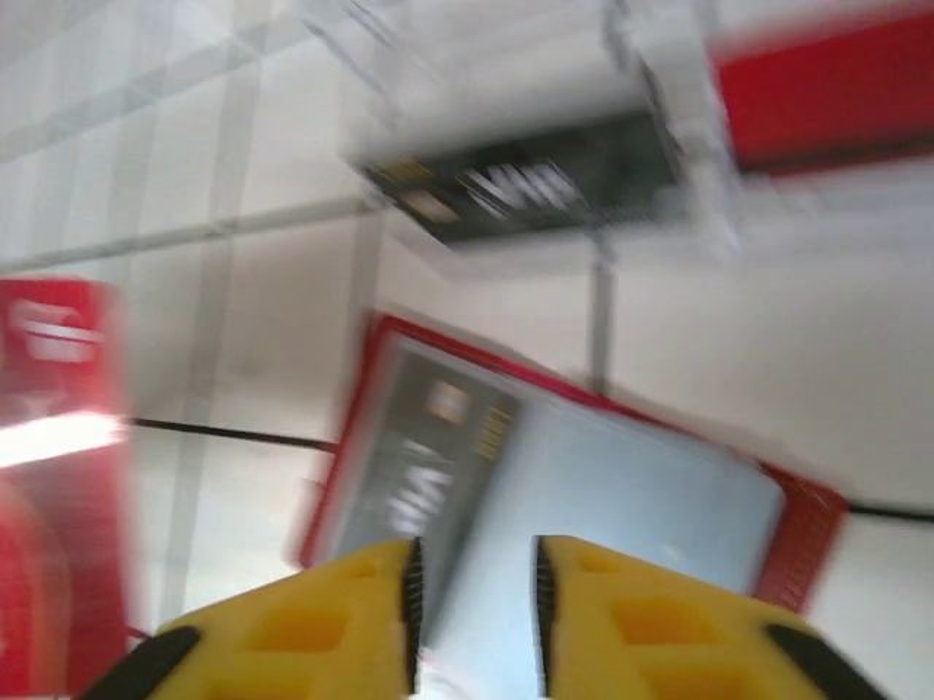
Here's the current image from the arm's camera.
- the red cover at (815, 509) distance (gripper tips): 9cm
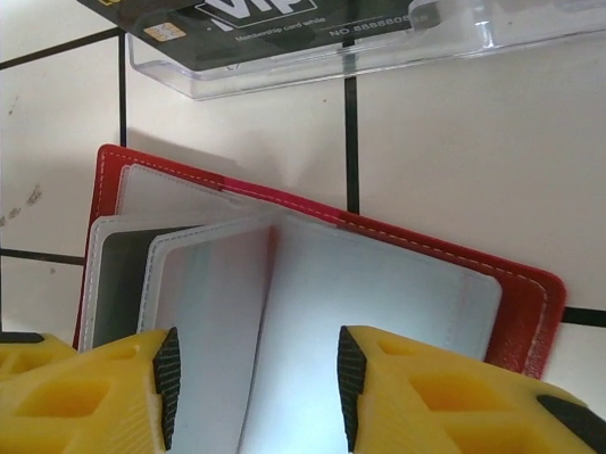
- the red cover at (533, 295) distance (gripper tips): 7cm
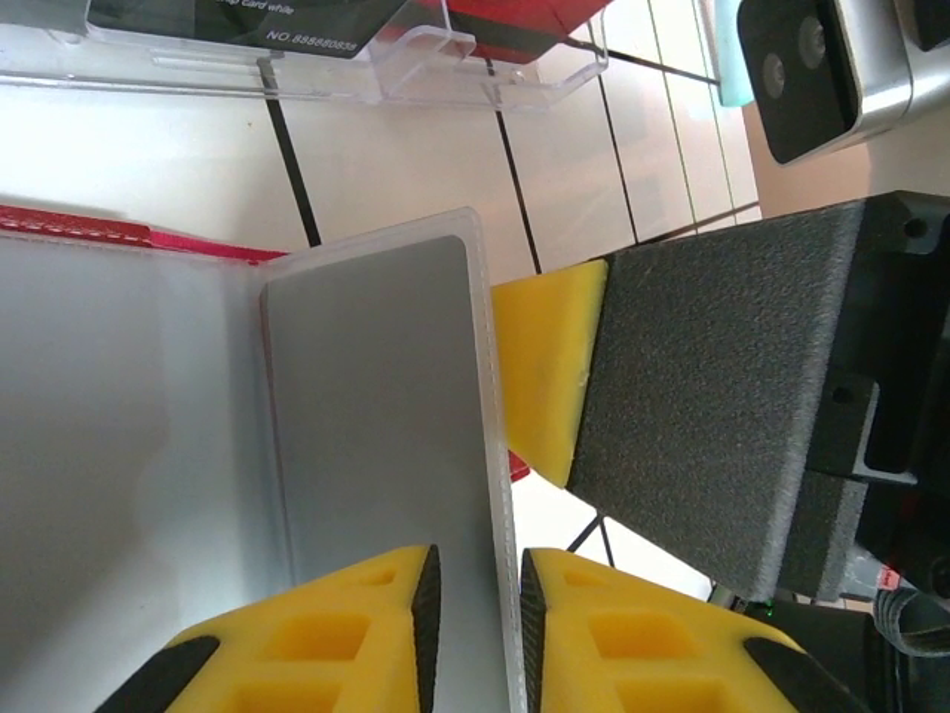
- the black VIP card at (331, 28) distance (gripper tips): 13cm
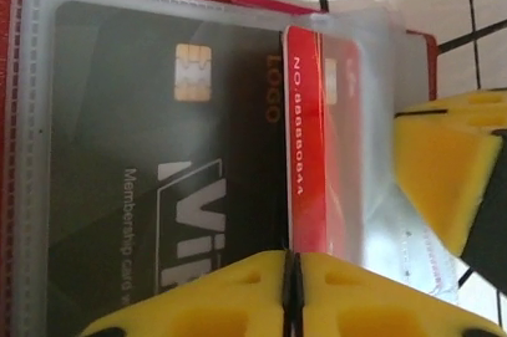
- the black VIP card at (168, 192) distance (gripper tips): 3cm
